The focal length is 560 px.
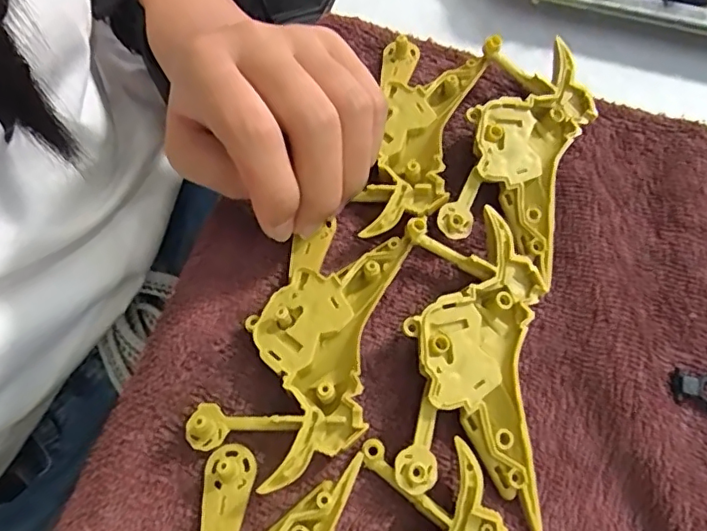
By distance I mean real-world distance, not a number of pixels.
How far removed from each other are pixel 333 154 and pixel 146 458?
118 mm

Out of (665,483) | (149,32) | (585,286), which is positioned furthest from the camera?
(149,32)

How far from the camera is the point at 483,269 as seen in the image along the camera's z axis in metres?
0.205

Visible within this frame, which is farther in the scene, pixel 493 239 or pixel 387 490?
pixel 493 239

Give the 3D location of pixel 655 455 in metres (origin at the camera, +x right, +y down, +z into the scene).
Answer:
(0.097, 0.061, 0.182)

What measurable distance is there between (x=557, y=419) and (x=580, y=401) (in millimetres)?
10

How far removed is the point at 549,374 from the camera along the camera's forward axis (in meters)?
0.201

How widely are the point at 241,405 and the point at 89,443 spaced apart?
0.624 feet

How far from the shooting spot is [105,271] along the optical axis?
0.897 ft

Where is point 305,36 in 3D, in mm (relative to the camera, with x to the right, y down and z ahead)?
(-18, -84, 205)

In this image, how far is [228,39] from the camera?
0.627 feet

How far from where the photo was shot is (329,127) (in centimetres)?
17.7

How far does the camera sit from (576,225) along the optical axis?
21.8cm

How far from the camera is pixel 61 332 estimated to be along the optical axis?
0.248 m

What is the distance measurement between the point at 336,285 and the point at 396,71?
4.23 inches

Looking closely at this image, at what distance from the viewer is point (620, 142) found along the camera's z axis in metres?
0.238

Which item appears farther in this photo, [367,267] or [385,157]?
[385,157]

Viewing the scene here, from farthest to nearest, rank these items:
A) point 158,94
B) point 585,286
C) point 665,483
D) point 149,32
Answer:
point 158,94 > point 149,32 > point 585,286 > point 665,483

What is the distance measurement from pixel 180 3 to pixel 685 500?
0.285 metres

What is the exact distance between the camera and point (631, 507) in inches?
7.17

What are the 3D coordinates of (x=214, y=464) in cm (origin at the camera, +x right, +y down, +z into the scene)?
(-4.5, 6.5, 18.7)

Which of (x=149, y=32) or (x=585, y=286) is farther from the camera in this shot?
(x=149, y=32)

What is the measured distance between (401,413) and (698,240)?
0.133m
